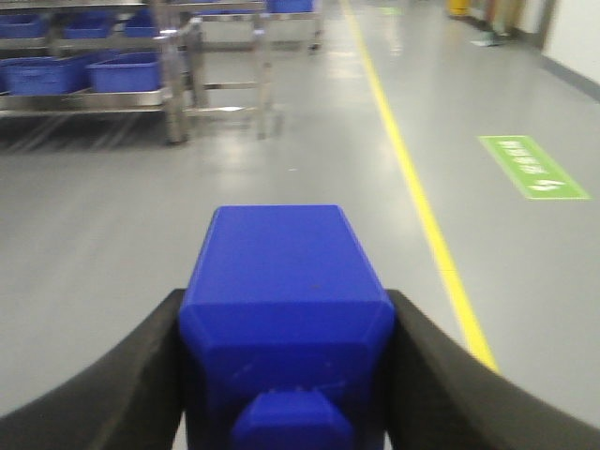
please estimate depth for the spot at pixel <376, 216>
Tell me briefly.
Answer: Maybe 2.01 meters.
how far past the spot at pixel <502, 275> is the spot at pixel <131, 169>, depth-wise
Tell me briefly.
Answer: Around 0.88 meters deeper.
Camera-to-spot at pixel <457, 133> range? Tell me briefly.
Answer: It's 2.78 meters away.
